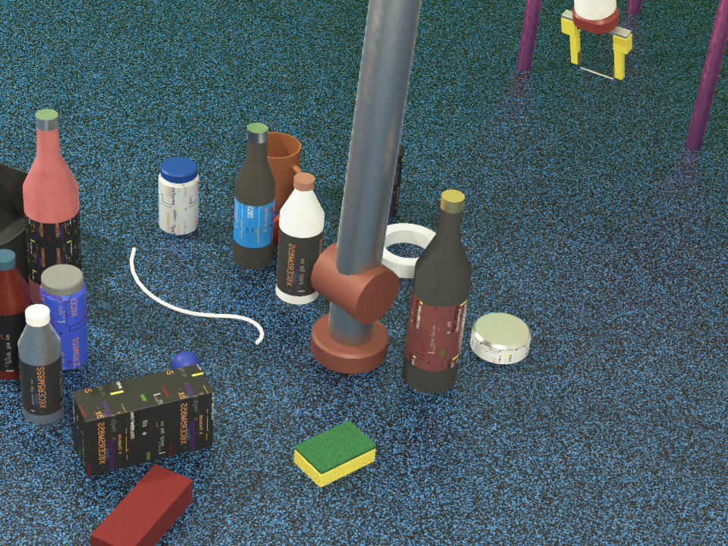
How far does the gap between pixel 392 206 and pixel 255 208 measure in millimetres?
280

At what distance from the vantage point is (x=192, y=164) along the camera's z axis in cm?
230.0

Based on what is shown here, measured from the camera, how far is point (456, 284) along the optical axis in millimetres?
1976

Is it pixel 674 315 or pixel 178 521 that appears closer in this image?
pixel 178 521

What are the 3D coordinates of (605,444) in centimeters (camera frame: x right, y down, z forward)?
(32.5, 23.0, 202.4)

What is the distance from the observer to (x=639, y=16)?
3104mm

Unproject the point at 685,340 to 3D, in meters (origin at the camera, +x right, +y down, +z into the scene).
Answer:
(0.476, 0.099, 2.224)

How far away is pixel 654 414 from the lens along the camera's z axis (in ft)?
6.829

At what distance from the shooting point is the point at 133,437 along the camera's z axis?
1.891 metres

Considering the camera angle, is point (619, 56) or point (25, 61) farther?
point (25, 61)

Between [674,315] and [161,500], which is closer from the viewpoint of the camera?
[161,500]

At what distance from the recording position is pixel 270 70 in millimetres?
2793

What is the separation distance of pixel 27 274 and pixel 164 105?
55.6 centimetres

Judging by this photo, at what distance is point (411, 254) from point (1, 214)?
0.642 m

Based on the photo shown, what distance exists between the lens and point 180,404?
1.894m

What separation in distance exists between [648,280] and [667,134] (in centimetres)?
46.8

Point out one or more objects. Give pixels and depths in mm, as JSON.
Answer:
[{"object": "box", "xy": [142, 419], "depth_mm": 1881}, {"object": "bottle", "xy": [50, 206], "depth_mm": 2063}]

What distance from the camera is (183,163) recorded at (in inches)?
90.59
